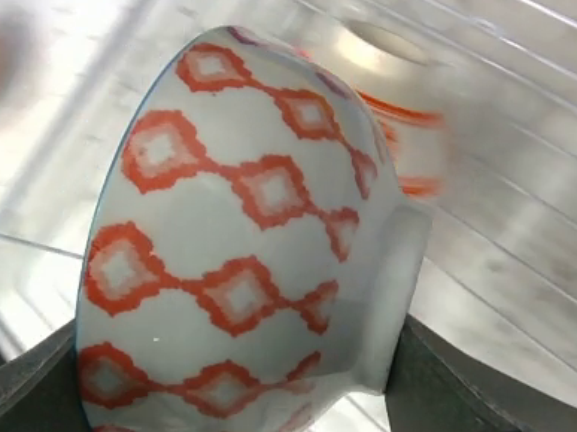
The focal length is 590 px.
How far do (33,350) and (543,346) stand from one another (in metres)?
0.29

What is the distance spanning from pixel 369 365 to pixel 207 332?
0.04m

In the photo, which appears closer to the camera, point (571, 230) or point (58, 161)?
point (571, 230)

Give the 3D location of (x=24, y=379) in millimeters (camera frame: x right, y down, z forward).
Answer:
(-45, 28, 94)

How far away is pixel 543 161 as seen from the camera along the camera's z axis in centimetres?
34.1

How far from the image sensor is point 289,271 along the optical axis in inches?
4.38

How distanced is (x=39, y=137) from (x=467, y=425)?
0.48 meters

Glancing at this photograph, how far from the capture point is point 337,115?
129 mm

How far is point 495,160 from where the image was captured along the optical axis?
351mm

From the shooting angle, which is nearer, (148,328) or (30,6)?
(148,328)

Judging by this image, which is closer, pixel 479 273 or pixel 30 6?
pixel 479 273

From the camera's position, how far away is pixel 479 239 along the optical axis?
34.5 cm

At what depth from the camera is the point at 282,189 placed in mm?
112

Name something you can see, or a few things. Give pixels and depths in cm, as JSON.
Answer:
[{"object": "dish rack", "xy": [495, 18], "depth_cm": 36.8}, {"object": "diamond-patterned bowl", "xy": [225, 242], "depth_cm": 10.8}]

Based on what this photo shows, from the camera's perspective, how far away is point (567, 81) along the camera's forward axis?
1.133 feet

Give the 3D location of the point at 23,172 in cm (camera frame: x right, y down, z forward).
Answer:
(-22.9, -3.8, 49.0)

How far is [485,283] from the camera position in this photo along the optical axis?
340 mm

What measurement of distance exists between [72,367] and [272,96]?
0.07 metres
